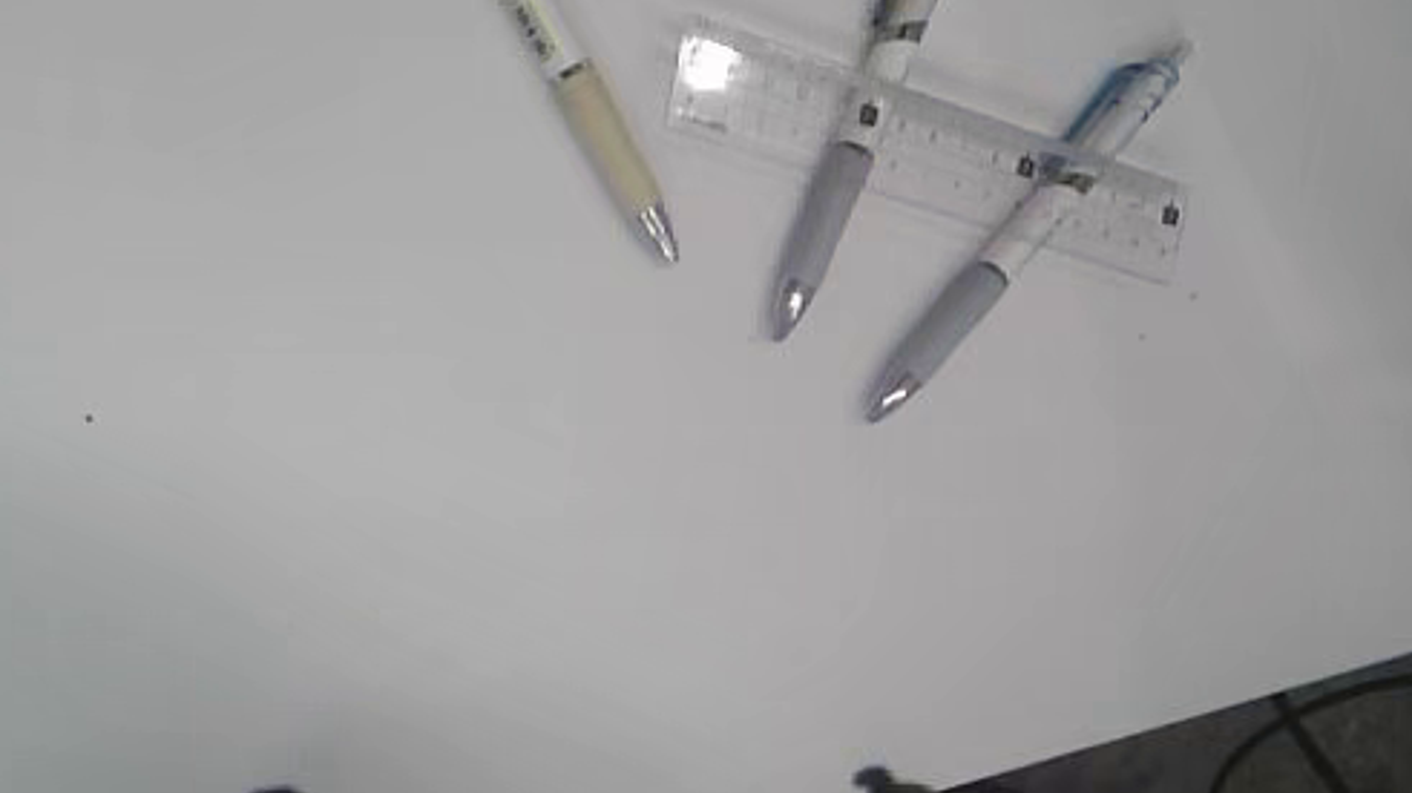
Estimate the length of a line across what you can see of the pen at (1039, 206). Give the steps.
Physical span ~ 13.6 cm
Opposite edges: (869, 410), (1168, 53)
Span in pixels = sqrt((1168 - 869)**2 + (410 - 53)**2) = 466 px
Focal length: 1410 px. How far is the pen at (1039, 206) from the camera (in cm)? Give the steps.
Distance from the camera = focal length * physical span / span in pixels = 1410 * 13.6 / 466 = 41.2 cm
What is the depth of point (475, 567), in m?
0.362
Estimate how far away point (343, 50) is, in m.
0.345
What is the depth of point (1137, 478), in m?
0.425
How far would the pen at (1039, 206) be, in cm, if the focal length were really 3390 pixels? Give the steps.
Distance from the camera = focal length * physical span / span in pixels = 3390 * 13.6 / 466 = 98.9 cm
